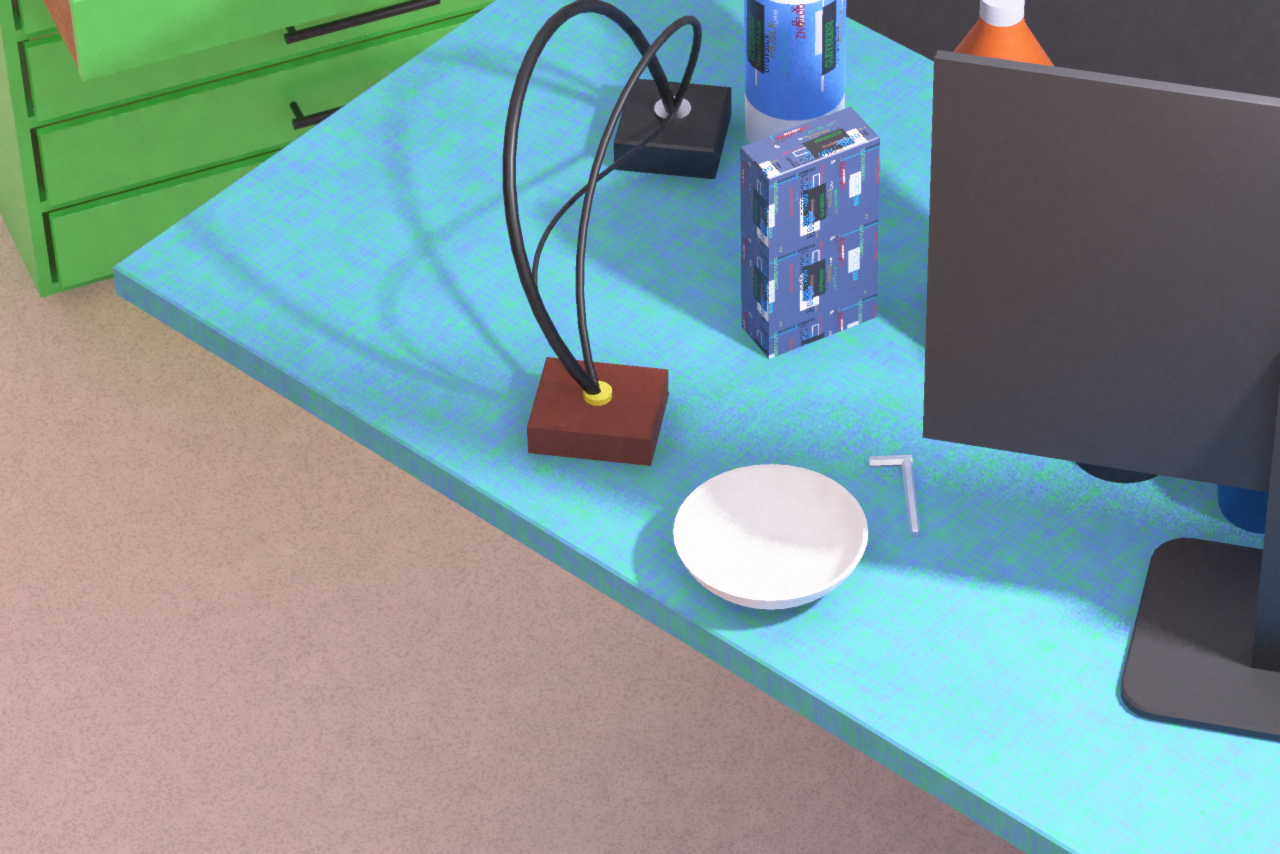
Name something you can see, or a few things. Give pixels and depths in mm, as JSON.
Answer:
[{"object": "bowl", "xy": [770, 535], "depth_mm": 3156}]

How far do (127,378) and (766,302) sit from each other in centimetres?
138.7

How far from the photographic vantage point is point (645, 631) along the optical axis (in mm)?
4241

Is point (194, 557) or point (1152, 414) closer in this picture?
point (1152, 414)

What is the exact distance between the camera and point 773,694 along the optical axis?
3.084 meters

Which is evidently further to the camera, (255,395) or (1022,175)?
(255,395)

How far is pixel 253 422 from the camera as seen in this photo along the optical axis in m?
4.461

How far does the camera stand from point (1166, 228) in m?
2.842

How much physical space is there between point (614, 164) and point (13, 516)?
123.8 centimetres

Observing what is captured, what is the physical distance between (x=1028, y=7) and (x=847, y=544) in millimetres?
748

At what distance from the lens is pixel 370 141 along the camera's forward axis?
11.428 feet

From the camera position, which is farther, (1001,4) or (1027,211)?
(1001,4)

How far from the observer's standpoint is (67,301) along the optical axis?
15.082 feet

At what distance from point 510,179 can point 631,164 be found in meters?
0.298

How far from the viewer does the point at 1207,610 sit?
10.123ft

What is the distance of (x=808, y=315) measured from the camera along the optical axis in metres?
3.285

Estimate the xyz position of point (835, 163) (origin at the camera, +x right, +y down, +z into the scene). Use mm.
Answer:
(137, -185, 3201)

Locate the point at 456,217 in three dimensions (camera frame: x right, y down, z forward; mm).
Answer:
(-137, -157, 3416)
